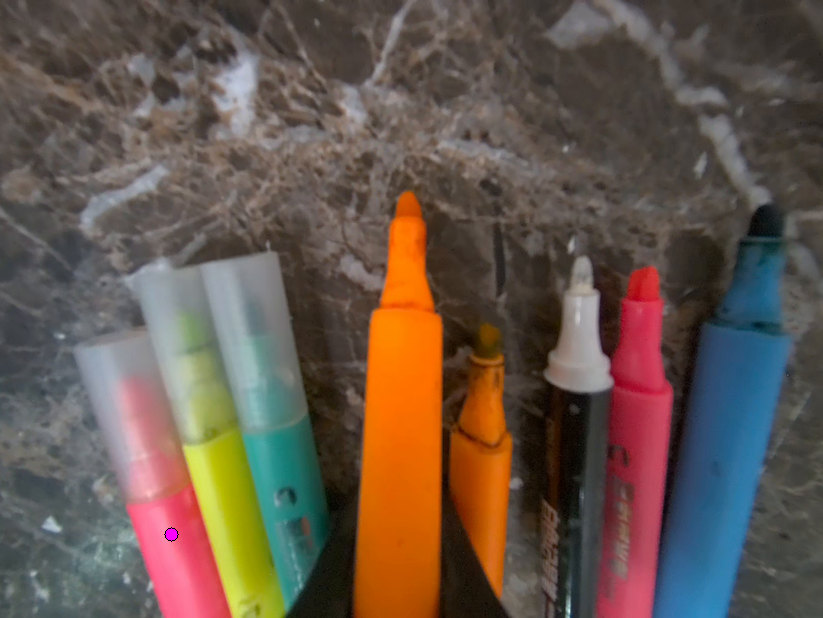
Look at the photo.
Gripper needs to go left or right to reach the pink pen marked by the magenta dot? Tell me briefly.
Confirmed: left.
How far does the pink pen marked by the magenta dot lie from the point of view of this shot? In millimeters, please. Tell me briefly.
About 81 mm from the camera.
